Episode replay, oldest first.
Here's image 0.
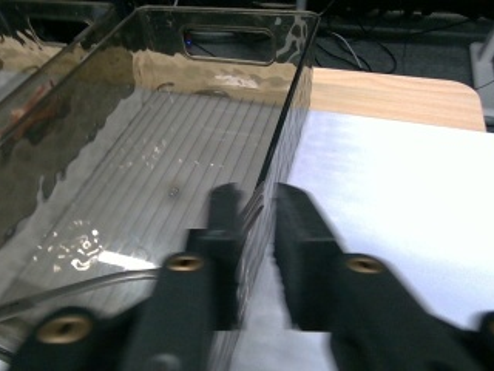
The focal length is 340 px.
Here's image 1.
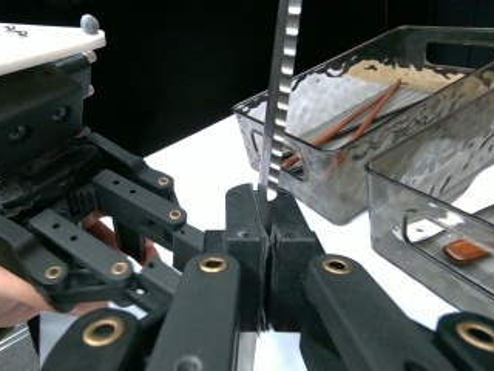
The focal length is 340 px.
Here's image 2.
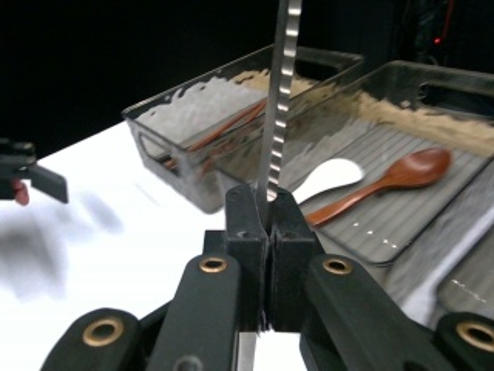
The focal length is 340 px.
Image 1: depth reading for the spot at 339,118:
443 mm
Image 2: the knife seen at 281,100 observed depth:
78 mm
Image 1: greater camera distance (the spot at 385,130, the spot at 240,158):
the spot at 240,158
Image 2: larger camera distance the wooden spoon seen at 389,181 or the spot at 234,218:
the wooden spoon seen at 389,181
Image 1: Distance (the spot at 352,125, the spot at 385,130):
149 mm
